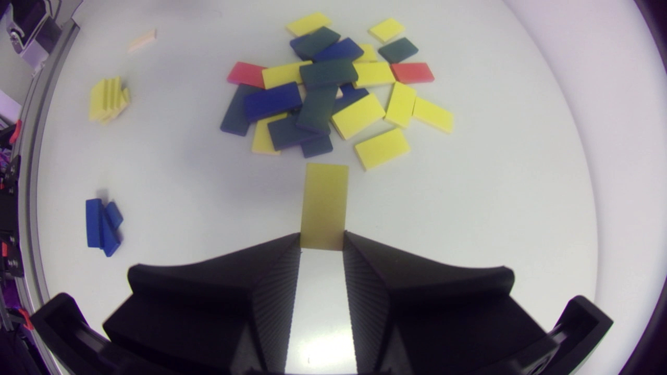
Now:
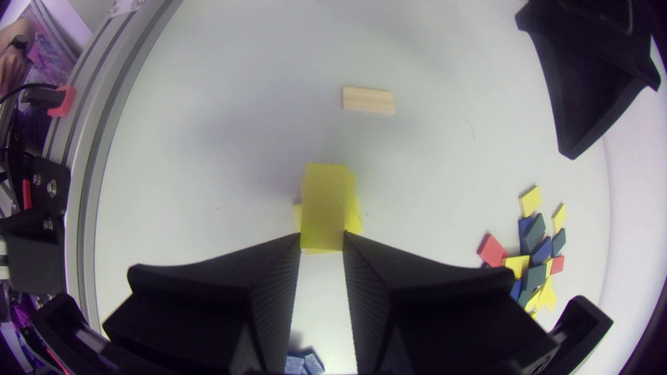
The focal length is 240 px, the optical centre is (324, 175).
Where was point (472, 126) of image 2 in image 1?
[219, 10]
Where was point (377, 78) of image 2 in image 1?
[150, 27]
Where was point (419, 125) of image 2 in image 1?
[171, 33]
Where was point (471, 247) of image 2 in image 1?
[219, 79]
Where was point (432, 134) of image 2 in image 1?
[180, 32]
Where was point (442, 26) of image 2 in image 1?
out of view
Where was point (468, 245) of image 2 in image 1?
[215, 78]
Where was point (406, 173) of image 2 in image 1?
[159, 61]
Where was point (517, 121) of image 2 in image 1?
out of view
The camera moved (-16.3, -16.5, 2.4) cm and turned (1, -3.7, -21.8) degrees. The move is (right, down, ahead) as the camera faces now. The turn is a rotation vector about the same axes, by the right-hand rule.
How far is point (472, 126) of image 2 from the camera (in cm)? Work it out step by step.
In image 1: (219, 10)
Lens distortion: too large to triangulate
Depth by eye ≈ 18.5 cm
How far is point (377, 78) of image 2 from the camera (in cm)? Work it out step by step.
In image 1: (150, 27)
Lens distortion: too large to triangulate
Depth by eye ≈ 18.1 cm
